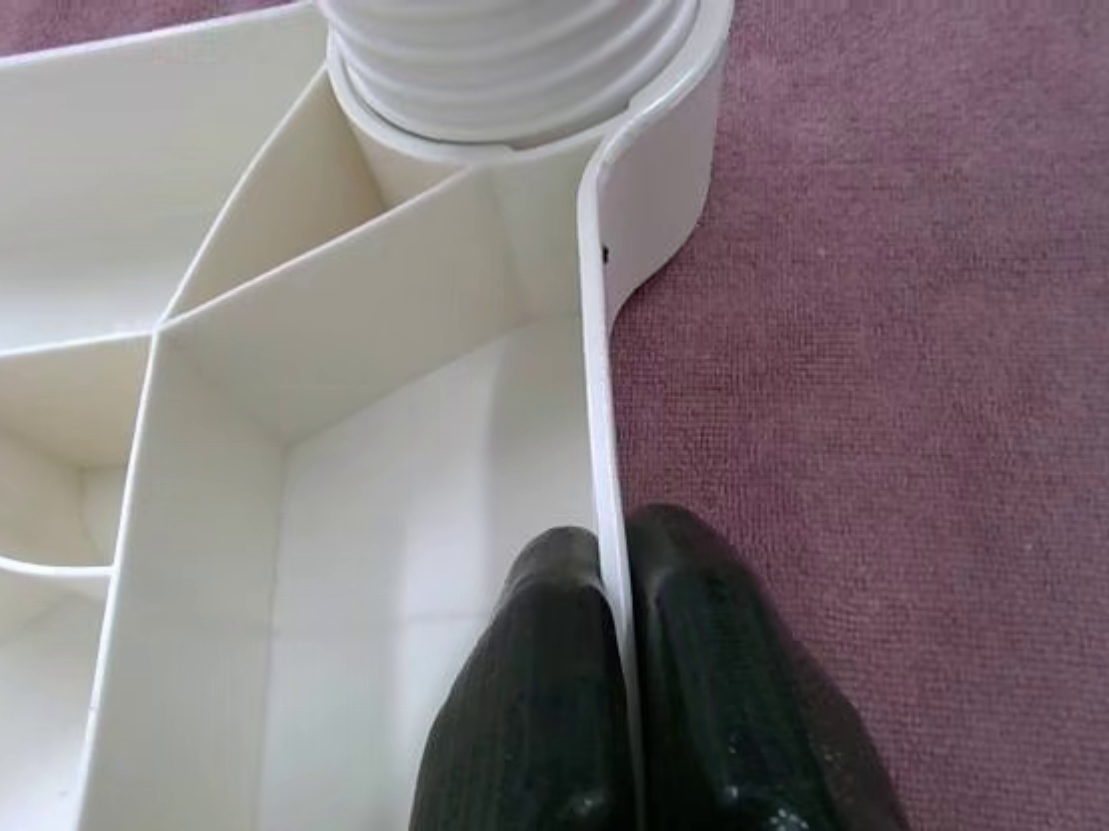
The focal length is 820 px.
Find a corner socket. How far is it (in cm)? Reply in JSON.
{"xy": [499, 81], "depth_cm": 11.6}
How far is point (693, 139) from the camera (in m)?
0.132
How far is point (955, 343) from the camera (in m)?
0.139
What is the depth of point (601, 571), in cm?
7.9
